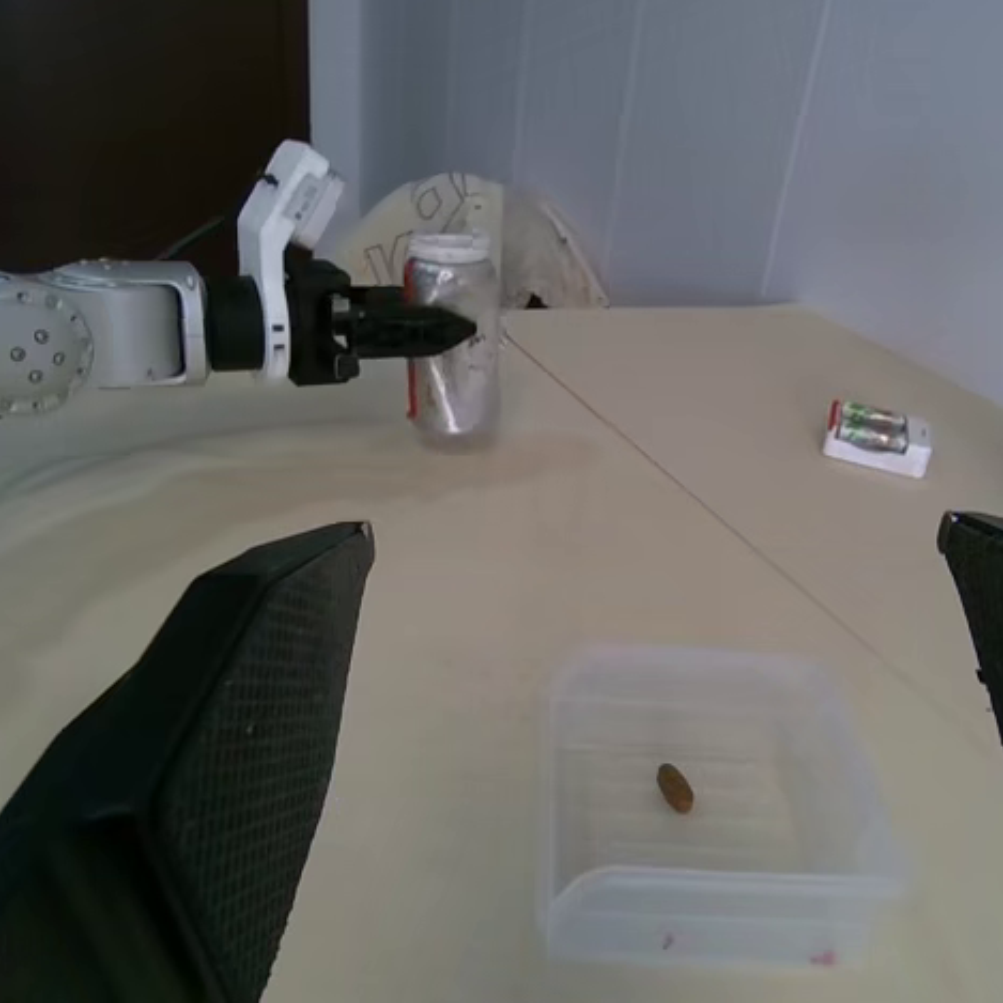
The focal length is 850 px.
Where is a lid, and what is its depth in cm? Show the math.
Location: (450, 249)
Edges: (409, 250), (488, 247)
Size in the image = sqrt((488 - 409)**2 + (250 - 247)**2) = 79 px
Physical size ~ 4.4 cm
Distance = focal length * physical size / size in the image = 850 * 4.4 / 79 = 47.3 cm
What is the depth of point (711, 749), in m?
0.33
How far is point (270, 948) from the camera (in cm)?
7.0
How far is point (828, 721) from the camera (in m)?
0.33
